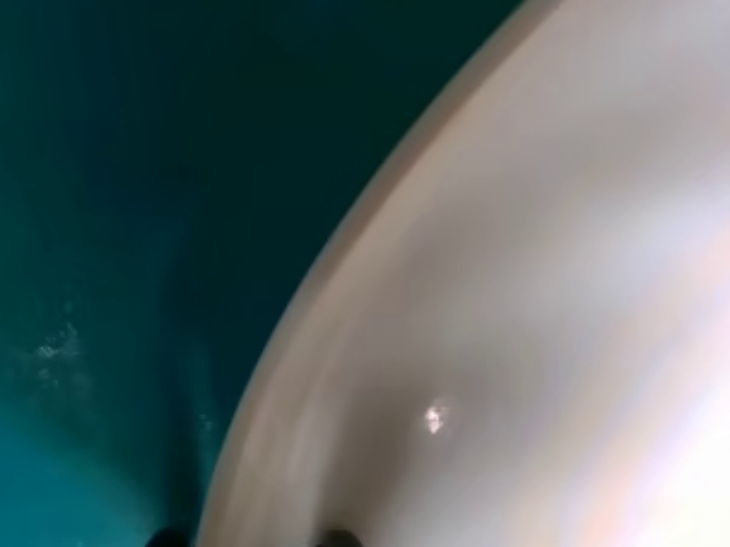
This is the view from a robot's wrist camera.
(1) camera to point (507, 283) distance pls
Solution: About 91 millimeters.
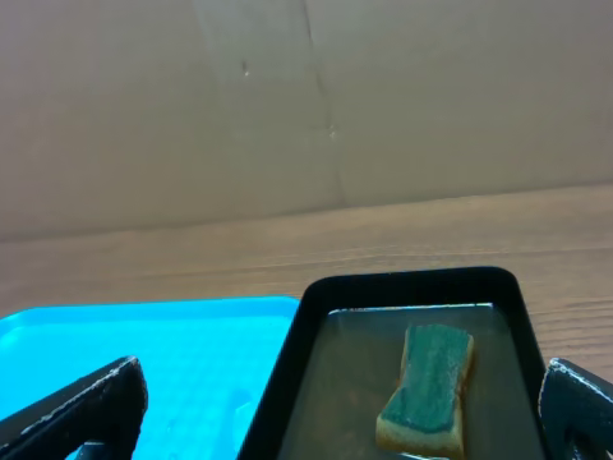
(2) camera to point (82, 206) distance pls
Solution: About 787 millimeters.
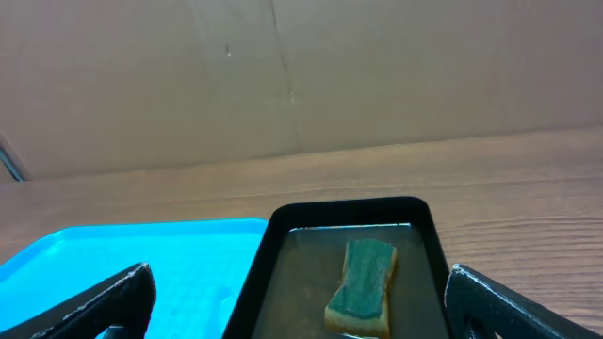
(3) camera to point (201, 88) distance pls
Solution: About 626 millimeters.
